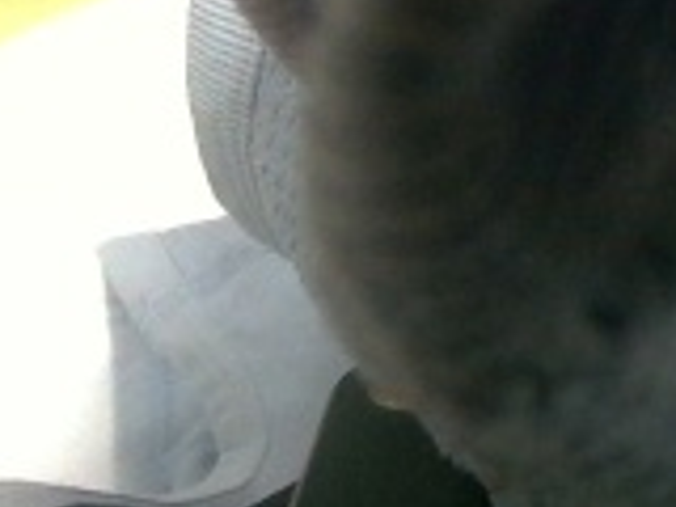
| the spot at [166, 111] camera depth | 0.317 m |
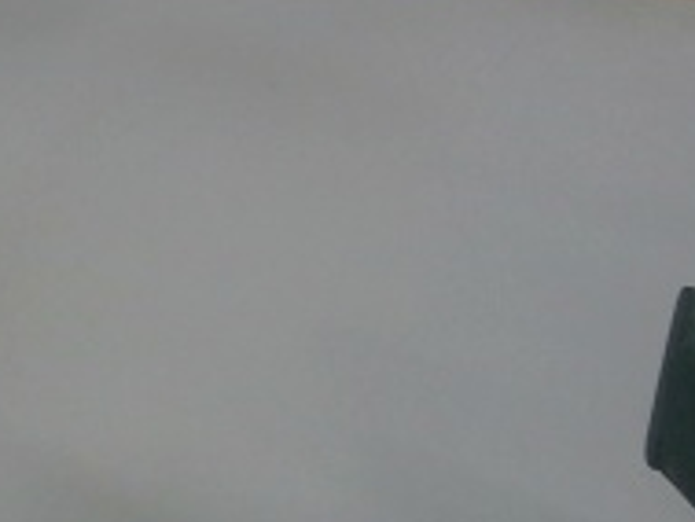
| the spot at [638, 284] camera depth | 0.244 m |
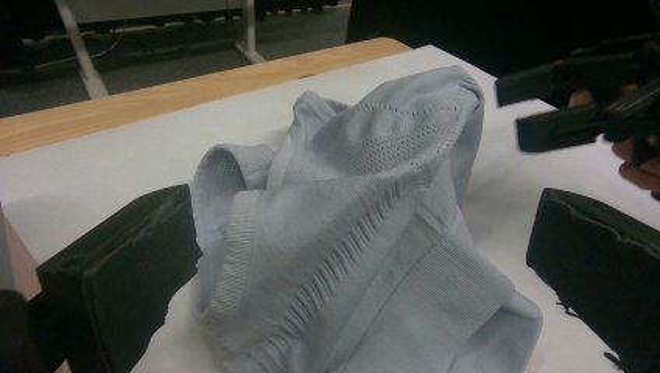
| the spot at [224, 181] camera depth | 0.272 m |
